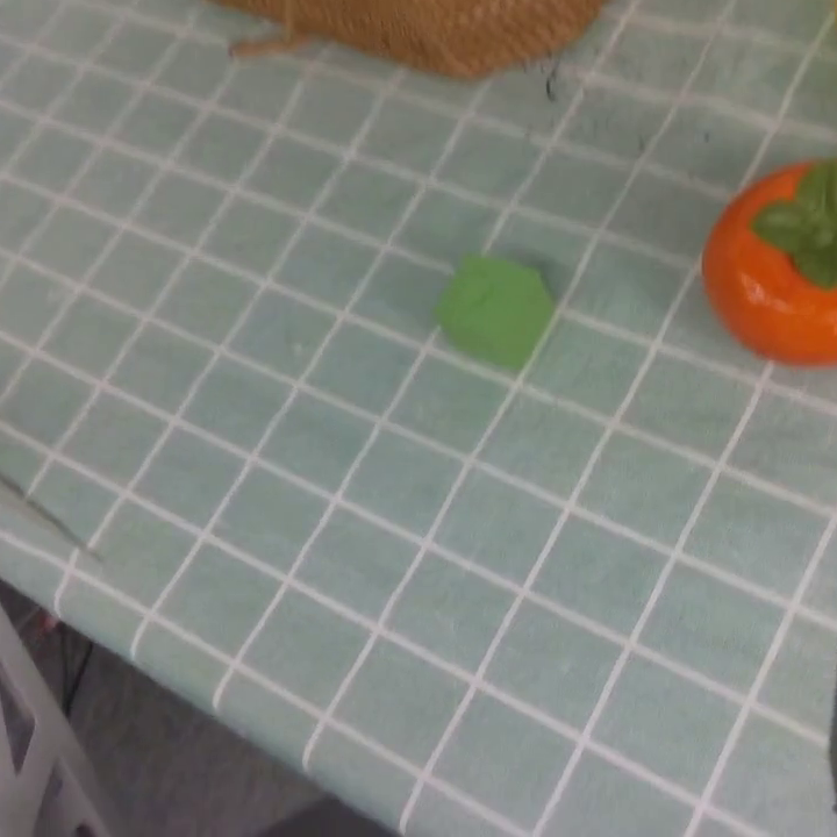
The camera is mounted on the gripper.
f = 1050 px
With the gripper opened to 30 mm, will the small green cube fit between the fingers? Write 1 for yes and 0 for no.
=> 0
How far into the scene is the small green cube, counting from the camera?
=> The depth is 436 mm.
